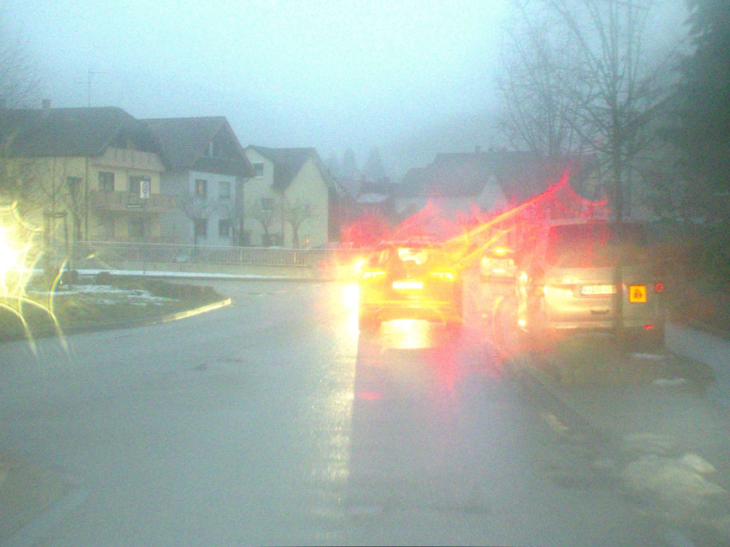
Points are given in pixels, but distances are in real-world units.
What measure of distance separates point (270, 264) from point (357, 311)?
1209 inches

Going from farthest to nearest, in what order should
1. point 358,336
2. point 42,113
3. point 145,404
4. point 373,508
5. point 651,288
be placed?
point 42,113
point 358,336
point 651,288
point 145,404
point 373,508

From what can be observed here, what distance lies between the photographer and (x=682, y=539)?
8432 millimetres

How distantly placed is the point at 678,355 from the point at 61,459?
9563 millimetres

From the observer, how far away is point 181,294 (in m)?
38.8

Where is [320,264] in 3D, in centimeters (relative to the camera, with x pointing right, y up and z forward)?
(-163, 33, 5720)

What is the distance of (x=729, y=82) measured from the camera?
16.5 meters

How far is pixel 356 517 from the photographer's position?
28.7 ft

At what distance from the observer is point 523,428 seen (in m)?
12.8

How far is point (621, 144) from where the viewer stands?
1805 centimetres

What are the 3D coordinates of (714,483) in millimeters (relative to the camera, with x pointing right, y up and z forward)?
(2182, -1305, 9735)

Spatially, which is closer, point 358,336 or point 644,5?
point 644,5

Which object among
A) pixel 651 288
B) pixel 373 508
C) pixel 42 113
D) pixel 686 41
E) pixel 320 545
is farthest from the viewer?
pixel 42 113

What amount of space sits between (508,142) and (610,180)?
11178 millimetres

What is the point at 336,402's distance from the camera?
49.5ft

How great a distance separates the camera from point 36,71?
32.0 metres

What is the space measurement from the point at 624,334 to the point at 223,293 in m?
18.6

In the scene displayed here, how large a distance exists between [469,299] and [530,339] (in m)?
5.40

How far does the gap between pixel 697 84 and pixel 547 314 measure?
4861 millimetres

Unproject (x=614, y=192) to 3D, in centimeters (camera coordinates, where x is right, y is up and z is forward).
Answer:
(287, 93, 1793)

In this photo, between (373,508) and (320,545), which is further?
(373,508)

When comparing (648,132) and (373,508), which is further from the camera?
(648,132)

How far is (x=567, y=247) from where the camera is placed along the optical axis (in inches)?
833
